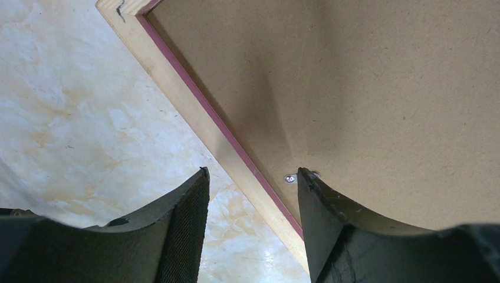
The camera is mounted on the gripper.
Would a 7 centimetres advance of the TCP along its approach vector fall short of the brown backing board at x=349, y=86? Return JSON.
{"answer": false}
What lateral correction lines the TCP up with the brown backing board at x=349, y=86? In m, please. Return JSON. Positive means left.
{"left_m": -0.053}
